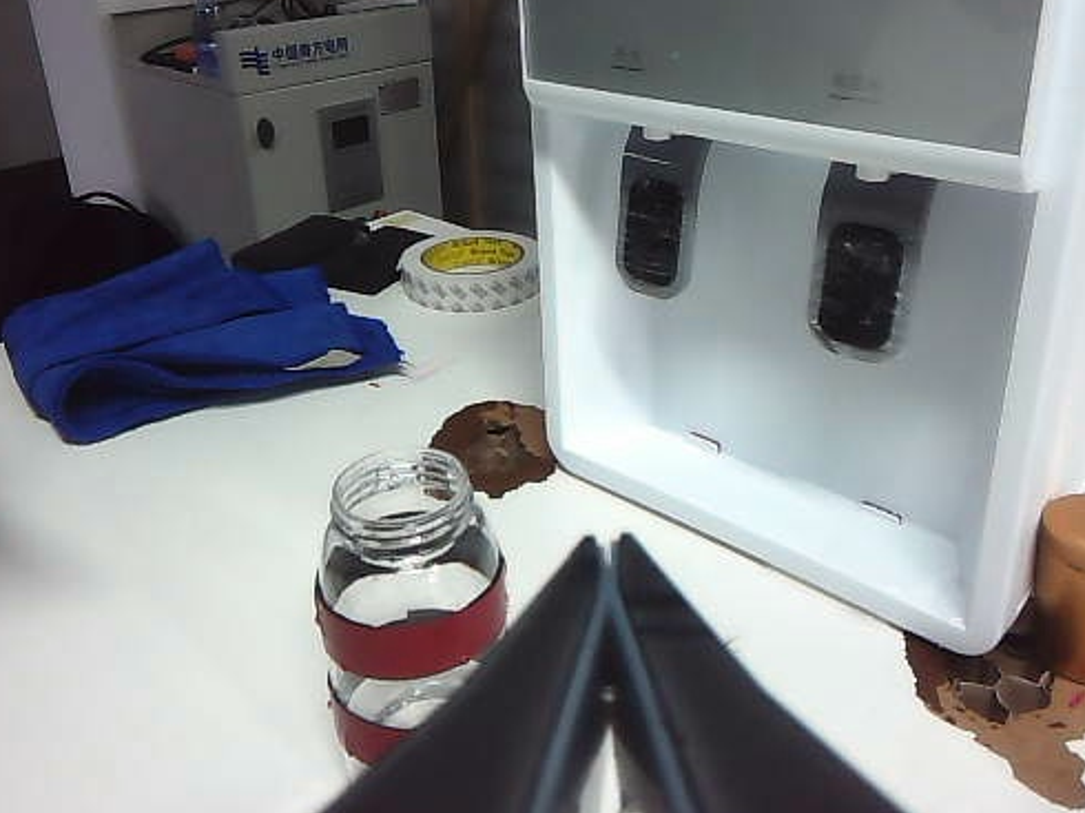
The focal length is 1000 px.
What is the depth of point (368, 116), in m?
1.95
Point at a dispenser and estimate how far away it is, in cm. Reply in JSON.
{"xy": [882, 38], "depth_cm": 33.1}
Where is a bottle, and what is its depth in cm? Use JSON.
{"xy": [410, 592], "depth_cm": 31.0}
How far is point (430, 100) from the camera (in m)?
2.04
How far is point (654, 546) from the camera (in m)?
0.48
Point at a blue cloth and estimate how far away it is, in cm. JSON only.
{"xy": [180, 333], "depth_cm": 66.4}
